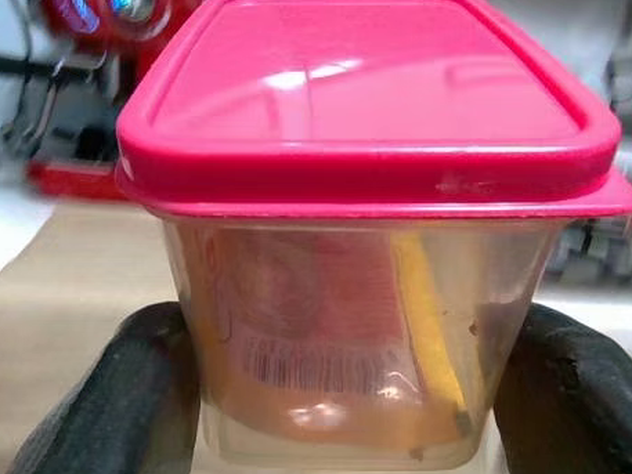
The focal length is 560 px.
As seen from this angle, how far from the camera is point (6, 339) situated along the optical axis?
12.35 inches

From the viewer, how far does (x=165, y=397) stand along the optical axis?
70 mm

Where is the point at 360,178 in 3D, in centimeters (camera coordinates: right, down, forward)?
(0.5, -0.6, 6.2)

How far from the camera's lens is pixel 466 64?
90 millimetres

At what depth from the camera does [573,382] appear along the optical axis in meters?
0.070

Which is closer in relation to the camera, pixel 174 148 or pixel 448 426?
pixel 174 148

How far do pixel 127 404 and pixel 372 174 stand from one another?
38mm

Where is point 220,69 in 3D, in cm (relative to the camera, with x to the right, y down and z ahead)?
(-1.5, -2.6, 8.7)

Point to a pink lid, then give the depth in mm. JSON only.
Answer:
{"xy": [363, 93], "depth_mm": 79}

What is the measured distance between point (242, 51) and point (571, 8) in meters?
1.056

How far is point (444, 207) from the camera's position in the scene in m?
0.063

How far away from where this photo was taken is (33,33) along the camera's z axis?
2.267 feet

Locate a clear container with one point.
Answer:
(343, 339)

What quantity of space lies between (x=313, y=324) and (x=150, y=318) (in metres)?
0.025

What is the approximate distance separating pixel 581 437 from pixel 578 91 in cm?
4.5

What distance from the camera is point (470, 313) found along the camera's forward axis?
0.254ft

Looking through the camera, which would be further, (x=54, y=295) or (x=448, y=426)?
(x=54, y=295)

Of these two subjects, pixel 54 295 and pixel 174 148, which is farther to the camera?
pixel 54 295

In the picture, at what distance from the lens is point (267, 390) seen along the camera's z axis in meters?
0.092
